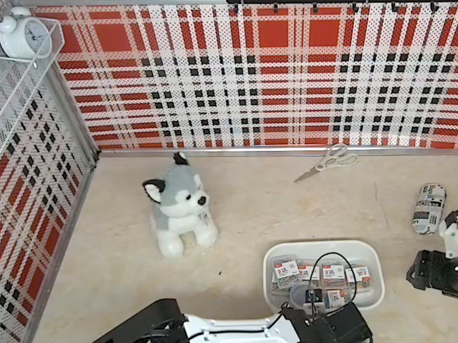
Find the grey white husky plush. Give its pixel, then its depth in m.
(179, 212), 0.917 m
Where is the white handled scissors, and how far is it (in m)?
(337, 154), 1.226 m
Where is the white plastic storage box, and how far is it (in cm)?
(347, 273), 96.9 cm
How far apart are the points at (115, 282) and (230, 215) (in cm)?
30.1
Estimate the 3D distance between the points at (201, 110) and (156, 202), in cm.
37.8
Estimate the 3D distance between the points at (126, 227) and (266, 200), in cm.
34.7
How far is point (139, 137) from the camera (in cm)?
124.9
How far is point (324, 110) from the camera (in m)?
1.211
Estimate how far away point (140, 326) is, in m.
0.489
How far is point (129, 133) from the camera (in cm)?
125.0
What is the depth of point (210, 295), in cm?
96.9
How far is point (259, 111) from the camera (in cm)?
120.9
